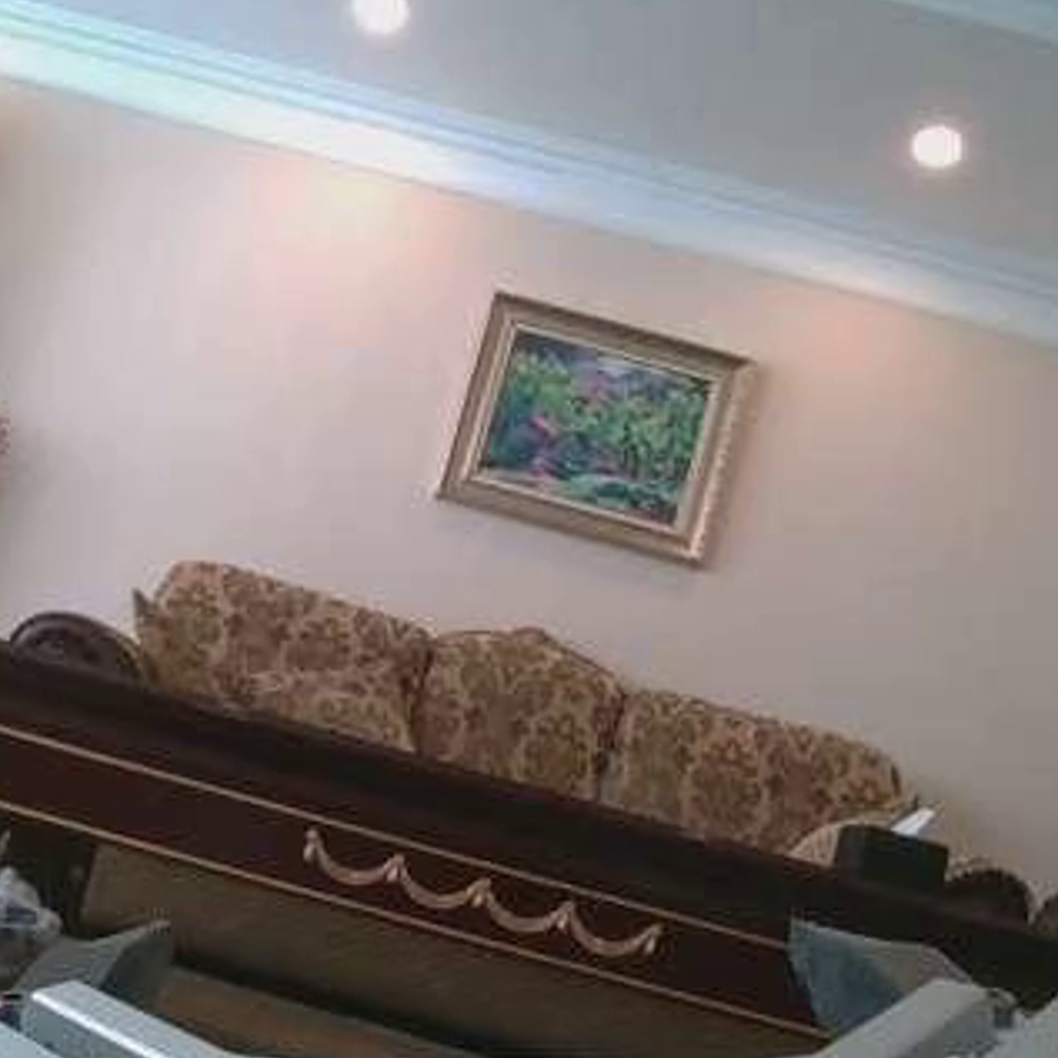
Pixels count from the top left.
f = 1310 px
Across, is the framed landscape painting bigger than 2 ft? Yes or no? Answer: Yes
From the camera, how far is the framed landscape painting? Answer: 12.5 ft
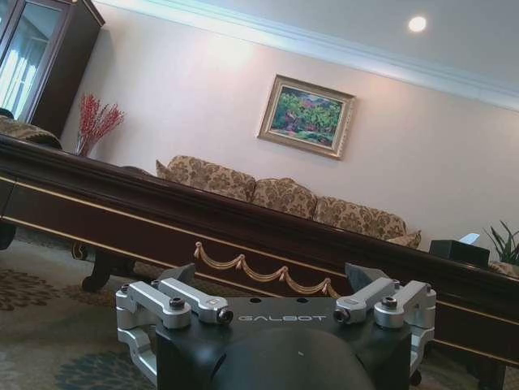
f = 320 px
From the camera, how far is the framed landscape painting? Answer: 9.8 ft
